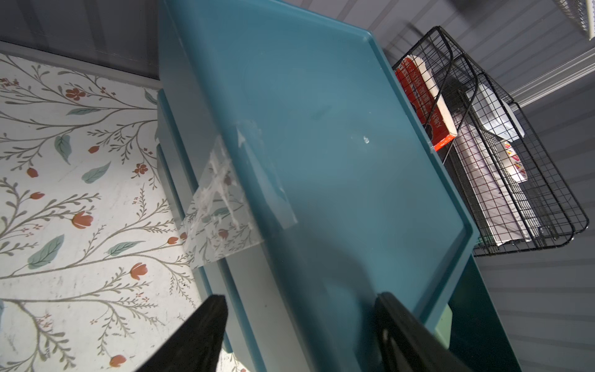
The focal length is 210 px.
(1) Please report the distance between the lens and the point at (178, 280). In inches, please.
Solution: 9.4 in.
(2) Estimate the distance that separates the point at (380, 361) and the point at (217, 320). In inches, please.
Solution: 2.6 in.
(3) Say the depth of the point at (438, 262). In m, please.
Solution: 0.136 m.
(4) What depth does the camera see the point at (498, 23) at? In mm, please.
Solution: 357 mm.
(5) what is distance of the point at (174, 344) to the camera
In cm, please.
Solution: 6.5 cm.
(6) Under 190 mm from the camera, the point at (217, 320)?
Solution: Yes.
